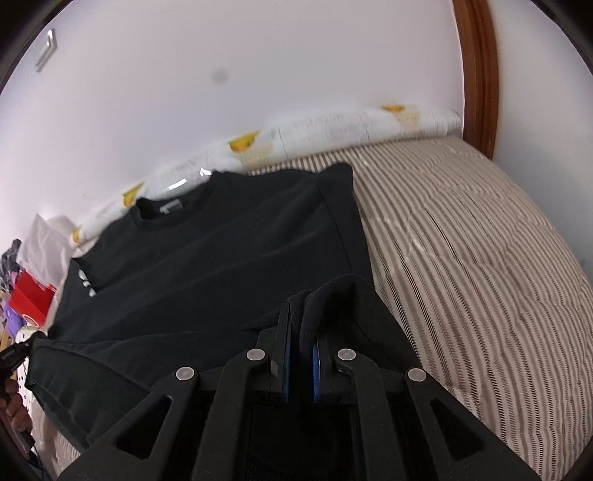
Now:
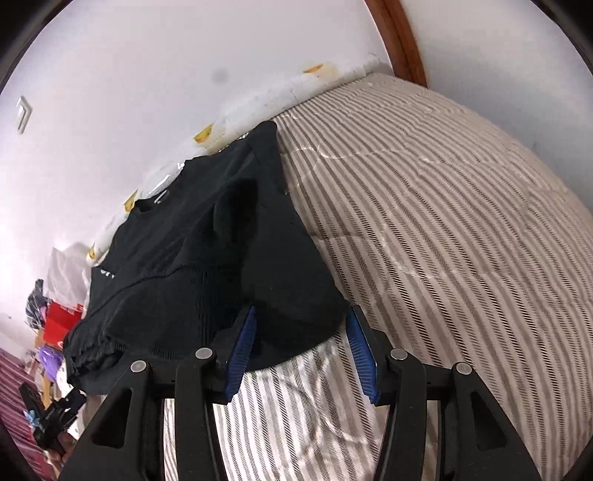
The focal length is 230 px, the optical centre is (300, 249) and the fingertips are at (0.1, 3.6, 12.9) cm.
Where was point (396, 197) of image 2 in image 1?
[500, 341]
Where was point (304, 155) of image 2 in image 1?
[390, 233]
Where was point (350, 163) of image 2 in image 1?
[453, 272]
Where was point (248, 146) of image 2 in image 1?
[318, 193]
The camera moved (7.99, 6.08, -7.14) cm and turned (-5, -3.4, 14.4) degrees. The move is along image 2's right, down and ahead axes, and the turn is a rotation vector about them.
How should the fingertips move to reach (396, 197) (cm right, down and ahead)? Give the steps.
In image 1: (500, 341)
Lens distortion: too large to triangulate
Depth by eye ≈ 17.1 cm
Right of the camera ≈ 7.7 cm
Down from the camera ≈ -4.2 cm
Offset = (right, down, depth) − fingertips = (7.7, -4.2, 17.1) − (0.1, 3.6, 12.9) = (7.6, -7.8, 4.2) cm
Is that point where the fingertips would close? no
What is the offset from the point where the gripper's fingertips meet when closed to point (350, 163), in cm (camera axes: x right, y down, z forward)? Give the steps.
In image 1: (453, 272)
Lens distortion: too large to triangulate
Depth by eye ≈ 21.7 cm
Right of the camera ≈ 5.0 cm
Down from the camera ≈ -8.7 cm
Offset = (right, down, depth) − fingertips = (5.0, -8.7, 21.7) − (0.1, 3.6, 12.9) = (4.9, -12.3, 8.8) cm
Is that point where the fingertips would close? no
